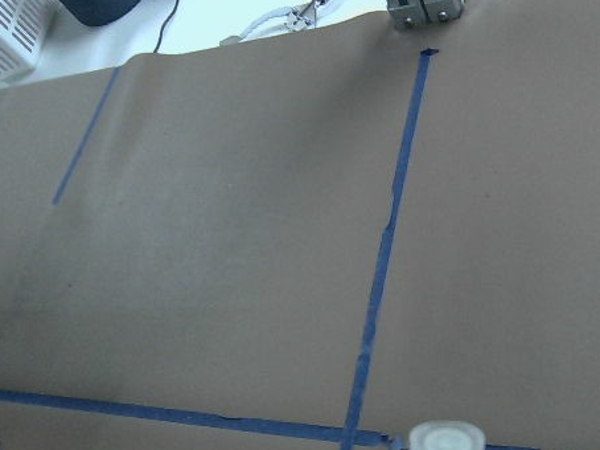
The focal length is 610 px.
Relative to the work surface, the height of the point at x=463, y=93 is 0 mm.
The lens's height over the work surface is 365 mm.
